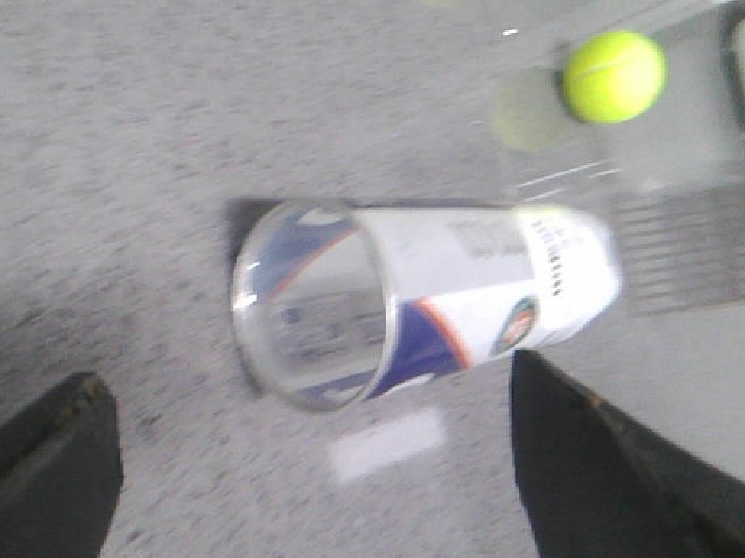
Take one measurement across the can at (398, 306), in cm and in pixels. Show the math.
True size ≈ 16.0 cm
Edges: (232, 303), (602, 310)
Size in the image = sqrt((602 - 232)^2 + (310 - 303)^2) = 370 px
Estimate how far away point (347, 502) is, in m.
0.293
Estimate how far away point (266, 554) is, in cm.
25.9
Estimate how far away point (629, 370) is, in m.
0.523
